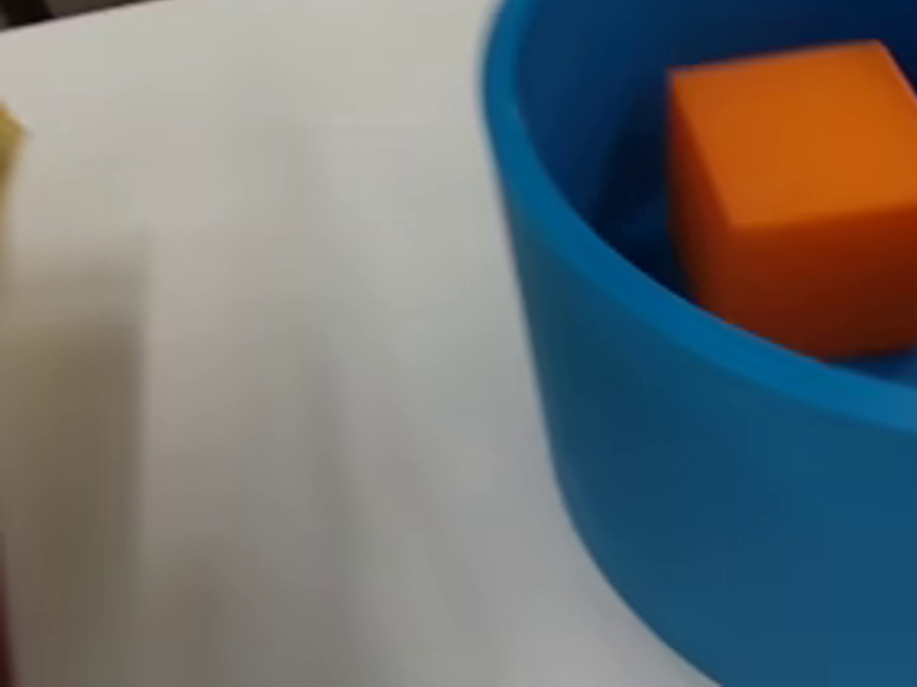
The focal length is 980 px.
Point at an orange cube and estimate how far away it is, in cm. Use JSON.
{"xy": [821, 186], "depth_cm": 21.0}
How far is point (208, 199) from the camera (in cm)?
31.9
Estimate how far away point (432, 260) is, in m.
0.292
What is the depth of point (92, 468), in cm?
25.4
